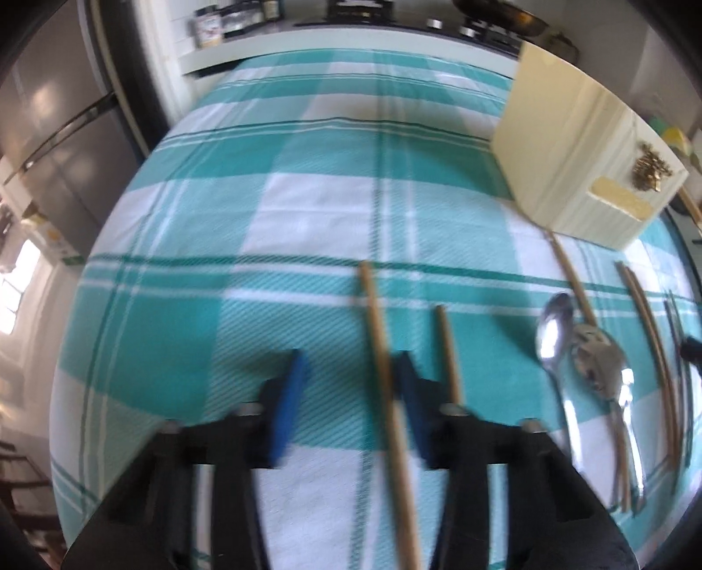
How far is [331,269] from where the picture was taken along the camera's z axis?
0.483 ft

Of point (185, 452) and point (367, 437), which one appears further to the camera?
point (367, 437)

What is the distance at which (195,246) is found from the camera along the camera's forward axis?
155 mm

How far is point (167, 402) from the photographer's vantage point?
110 mm

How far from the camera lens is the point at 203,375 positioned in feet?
0.39

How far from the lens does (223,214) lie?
16.7 cm

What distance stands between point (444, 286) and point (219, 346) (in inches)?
4.90

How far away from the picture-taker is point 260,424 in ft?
0.24

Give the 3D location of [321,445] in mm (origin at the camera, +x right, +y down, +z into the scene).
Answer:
(-12, 69, 106)

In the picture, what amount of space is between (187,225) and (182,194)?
0.04 m

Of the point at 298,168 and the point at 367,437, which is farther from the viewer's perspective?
the point at 298,168

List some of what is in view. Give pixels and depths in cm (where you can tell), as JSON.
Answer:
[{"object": "cream ribbed utensil holder", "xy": [579, 162]}, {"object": "fridge", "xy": [52, 131]}, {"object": "teal checked tablecloth", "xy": [306, 197], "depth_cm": 17.3}]

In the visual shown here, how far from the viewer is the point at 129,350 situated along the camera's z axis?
12.1cm

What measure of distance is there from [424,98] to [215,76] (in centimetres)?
48.4

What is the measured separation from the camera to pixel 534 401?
11.2 cm

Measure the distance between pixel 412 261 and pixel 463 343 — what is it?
5.4cm

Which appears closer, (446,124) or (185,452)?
(185,452)

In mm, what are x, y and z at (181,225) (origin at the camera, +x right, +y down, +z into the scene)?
(-120, -47, 164)
